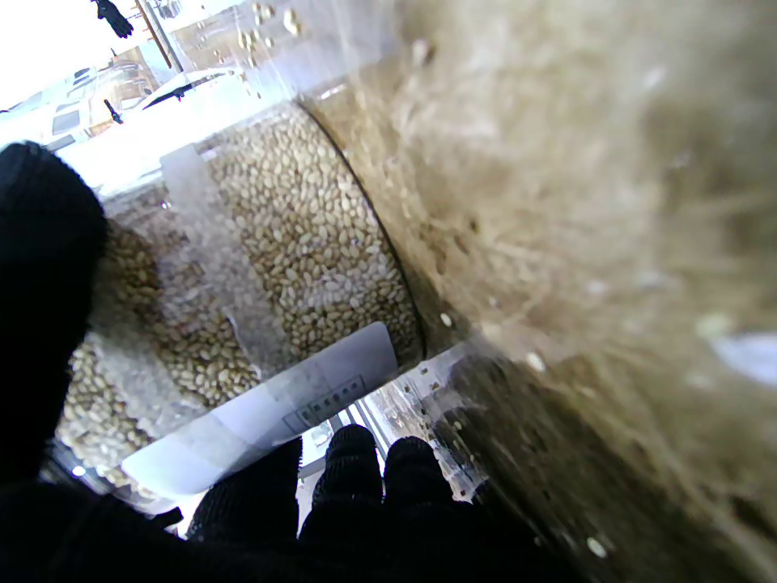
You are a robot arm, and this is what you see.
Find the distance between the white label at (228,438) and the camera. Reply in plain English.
Looking through the camera, the white label at (228,438) is about 0.088 m away.
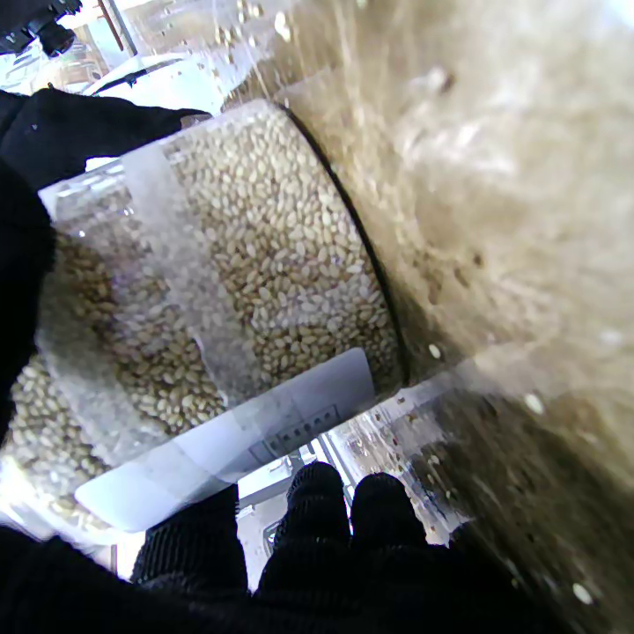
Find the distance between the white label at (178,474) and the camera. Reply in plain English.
Looking through the camera, the white label at (178,474) is about 0.085 m away.
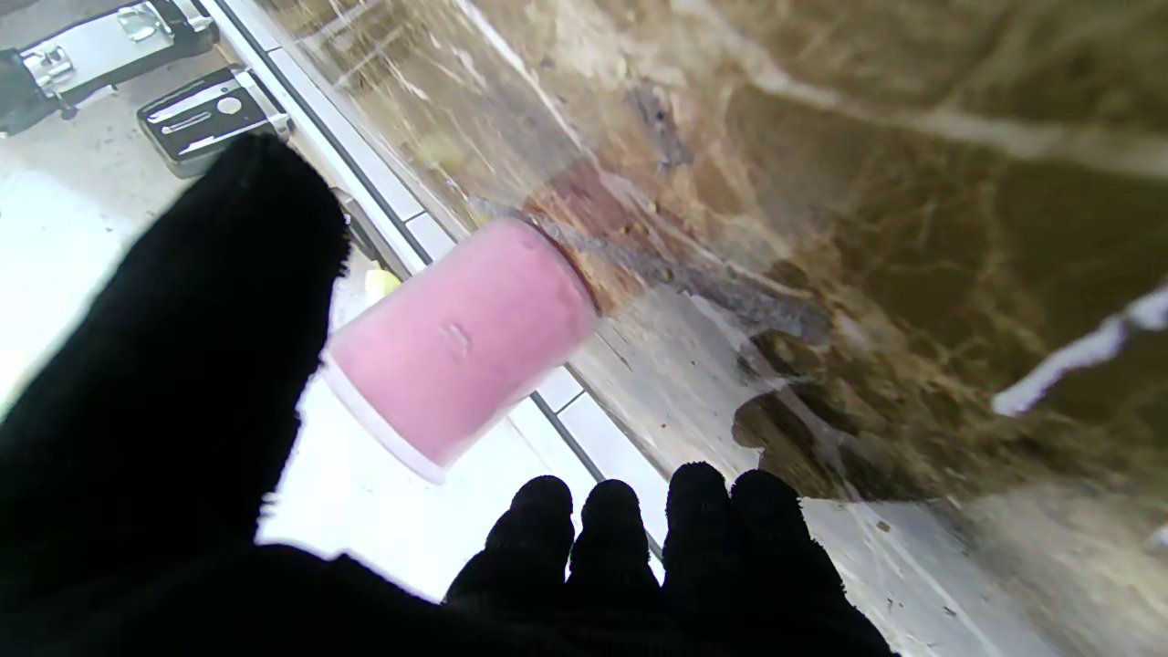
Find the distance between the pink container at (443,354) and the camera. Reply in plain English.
Looking through the camera, the pink container at (443,354) is about 0.153 m away.
